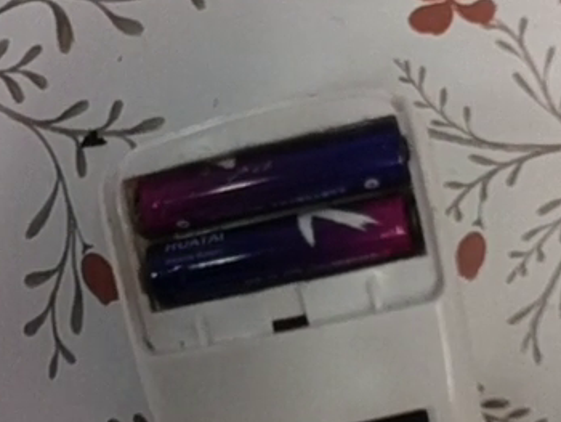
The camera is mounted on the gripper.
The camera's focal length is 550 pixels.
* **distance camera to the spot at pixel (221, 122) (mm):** 93
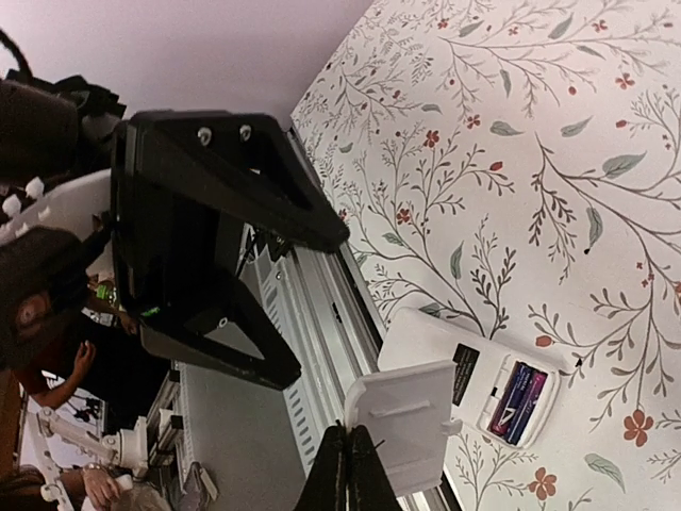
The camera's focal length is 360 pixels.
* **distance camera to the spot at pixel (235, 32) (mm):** 520
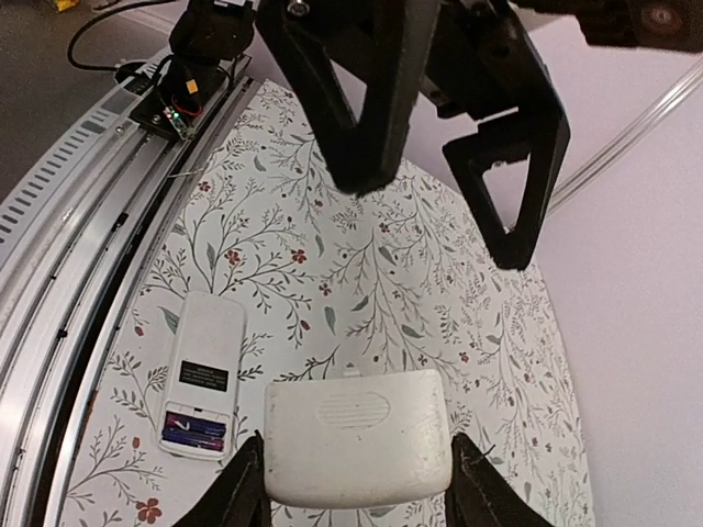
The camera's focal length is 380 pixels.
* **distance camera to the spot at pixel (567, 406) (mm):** 553
